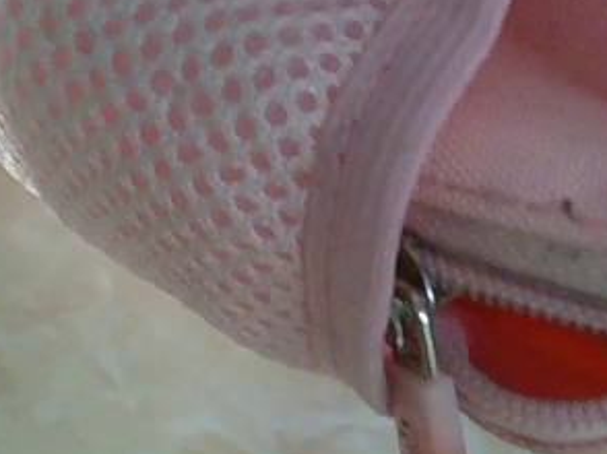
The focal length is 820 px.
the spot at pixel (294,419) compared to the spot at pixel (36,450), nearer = the spot at pixel (36,450)
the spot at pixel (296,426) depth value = 22.5 cm
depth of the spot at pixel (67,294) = 21.2 cm
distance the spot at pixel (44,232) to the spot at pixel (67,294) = 1.8 cm
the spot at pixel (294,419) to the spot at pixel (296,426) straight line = 0.2 cm
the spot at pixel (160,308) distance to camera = 22.2 cm
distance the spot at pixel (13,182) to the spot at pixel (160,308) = 4.9 cm
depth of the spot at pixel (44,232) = 21.7 cm
